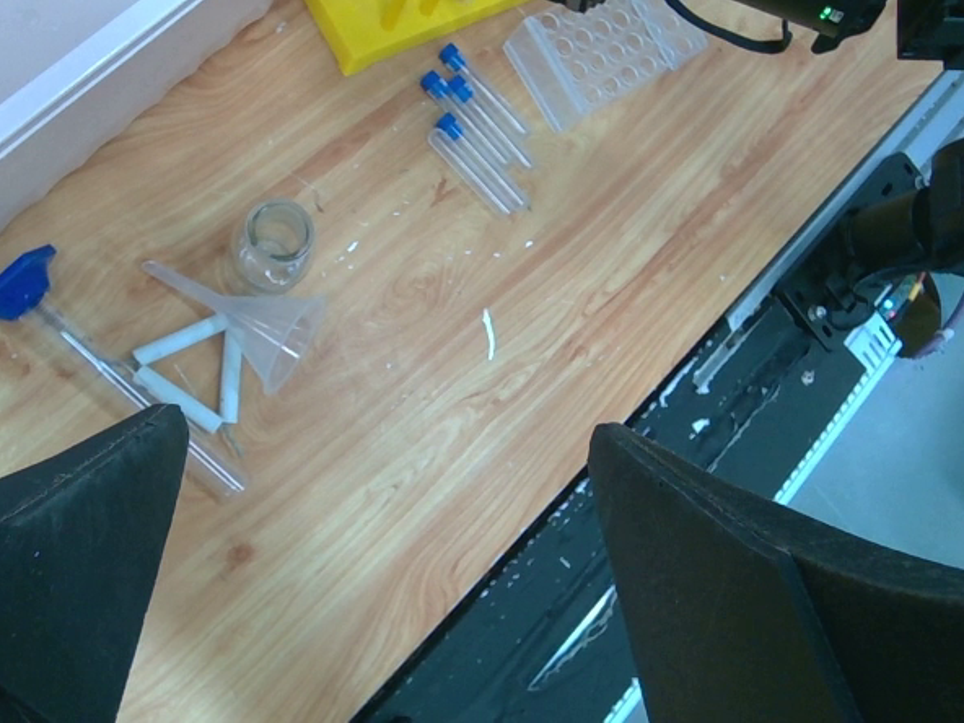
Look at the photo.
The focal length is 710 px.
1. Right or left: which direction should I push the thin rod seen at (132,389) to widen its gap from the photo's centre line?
left
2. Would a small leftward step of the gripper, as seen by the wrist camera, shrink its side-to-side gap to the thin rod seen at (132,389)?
yes
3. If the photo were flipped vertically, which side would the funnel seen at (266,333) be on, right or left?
left
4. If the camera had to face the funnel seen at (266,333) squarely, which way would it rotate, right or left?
left
